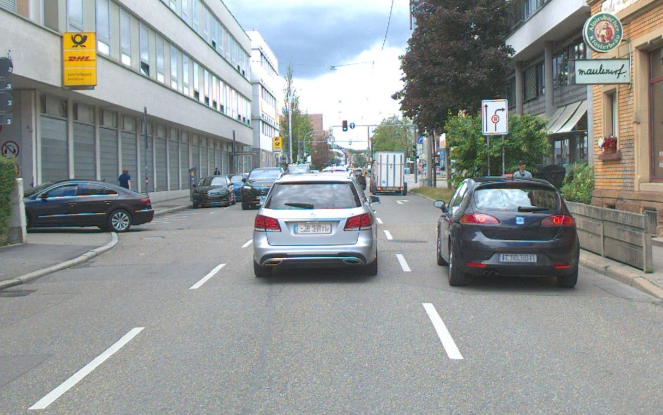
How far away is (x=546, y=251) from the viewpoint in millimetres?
11010

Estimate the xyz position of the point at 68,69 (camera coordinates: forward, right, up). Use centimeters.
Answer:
(2833, -832, 419)

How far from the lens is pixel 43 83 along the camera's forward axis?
26.6 metres

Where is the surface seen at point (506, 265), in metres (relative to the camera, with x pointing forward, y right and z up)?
(10.96, 2.19, -0.69)

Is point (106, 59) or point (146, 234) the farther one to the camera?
point (106, 59)

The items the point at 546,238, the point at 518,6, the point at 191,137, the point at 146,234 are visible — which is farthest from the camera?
the point at 191,137

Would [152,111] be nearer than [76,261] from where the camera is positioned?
No

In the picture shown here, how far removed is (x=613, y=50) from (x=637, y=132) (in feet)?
5.64

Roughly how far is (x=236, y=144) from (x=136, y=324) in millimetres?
68848

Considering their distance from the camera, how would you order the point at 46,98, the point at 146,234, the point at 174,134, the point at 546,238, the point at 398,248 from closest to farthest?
the point at 546,238
the point at 398,248
the point at 146,234
the point at 46,98
the point at 174,134

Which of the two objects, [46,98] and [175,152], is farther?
[175,152]

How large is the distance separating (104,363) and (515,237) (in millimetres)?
5547

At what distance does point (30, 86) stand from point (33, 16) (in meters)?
2.50

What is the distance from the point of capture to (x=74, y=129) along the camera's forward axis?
32476 mm

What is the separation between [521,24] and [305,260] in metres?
35.7

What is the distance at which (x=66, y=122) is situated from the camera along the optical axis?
31778 millimetres

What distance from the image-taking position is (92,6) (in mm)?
32352

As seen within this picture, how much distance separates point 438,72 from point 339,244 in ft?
88.8

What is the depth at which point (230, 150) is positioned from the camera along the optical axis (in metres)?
73.3

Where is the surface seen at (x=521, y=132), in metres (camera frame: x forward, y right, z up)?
(32.66, 7.15, 2.65)

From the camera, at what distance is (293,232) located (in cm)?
1419

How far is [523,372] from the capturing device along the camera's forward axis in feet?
22.5

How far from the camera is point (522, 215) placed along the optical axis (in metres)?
11.1
